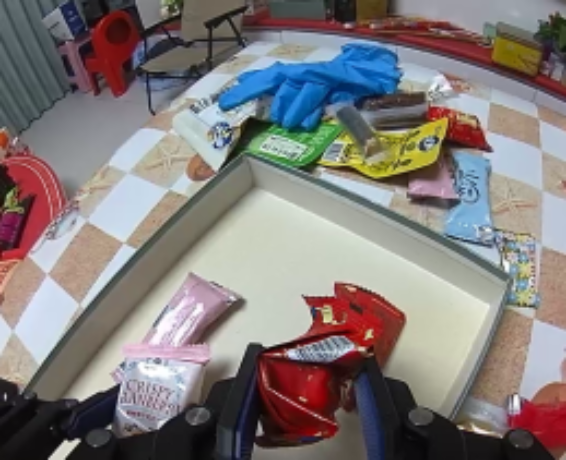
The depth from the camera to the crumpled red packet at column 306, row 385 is 90 mm.
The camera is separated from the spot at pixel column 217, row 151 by 302 mm.
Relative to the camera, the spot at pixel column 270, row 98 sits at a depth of 313 mm.
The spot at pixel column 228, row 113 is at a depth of 303 mm.
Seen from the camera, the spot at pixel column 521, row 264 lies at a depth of 183 mm.
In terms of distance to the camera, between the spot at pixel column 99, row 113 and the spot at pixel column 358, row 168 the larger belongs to the spot at pixel column 99, row 113.
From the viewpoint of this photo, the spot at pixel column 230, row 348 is 190 mm away.
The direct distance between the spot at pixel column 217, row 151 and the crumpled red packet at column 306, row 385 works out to 252 mm.
